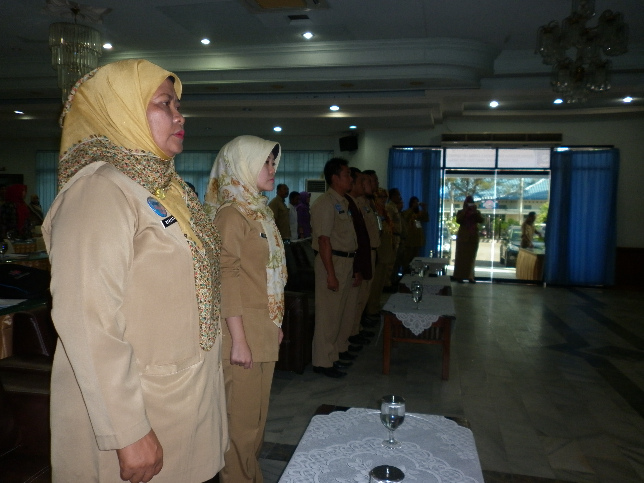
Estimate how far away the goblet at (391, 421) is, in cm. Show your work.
Edges: (392, 395), (392, 448)
Real size ≈ 17.7 cm
Size in the image = 448 - 395 = 53 px
Focal length ≈ 520 px
Distance from the camera = focal length * real size / size in the image = 520 * 17.7 / 53 = 173.7 cm
